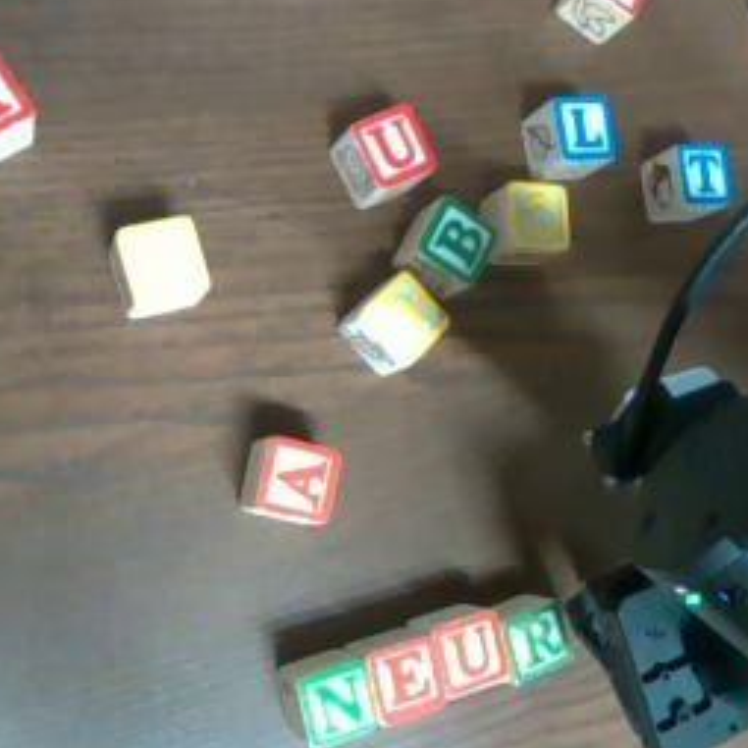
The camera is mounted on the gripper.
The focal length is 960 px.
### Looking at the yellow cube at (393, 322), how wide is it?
1.5 in

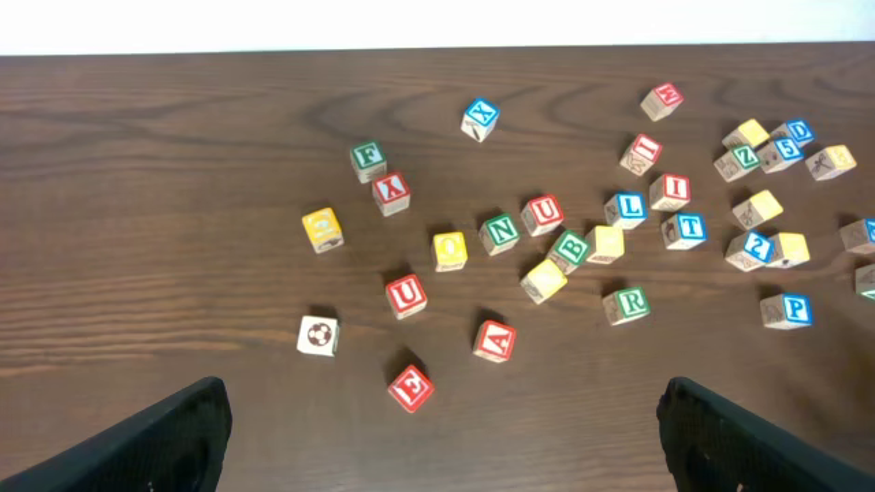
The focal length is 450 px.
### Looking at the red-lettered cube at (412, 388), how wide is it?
1.2 in

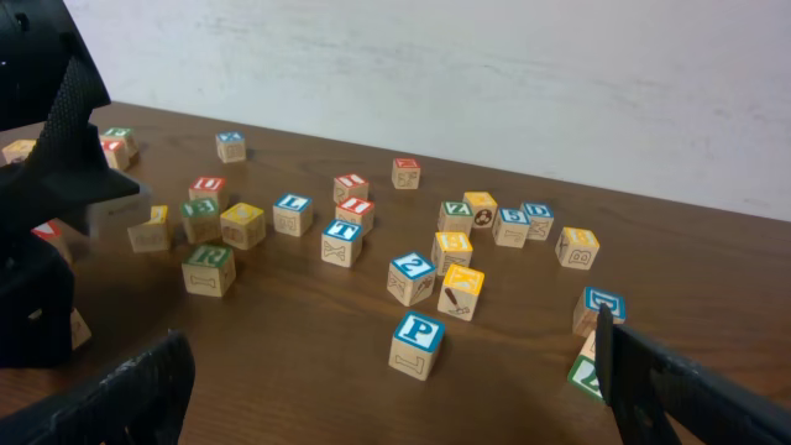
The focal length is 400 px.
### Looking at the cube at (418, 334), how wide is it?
1.2 in

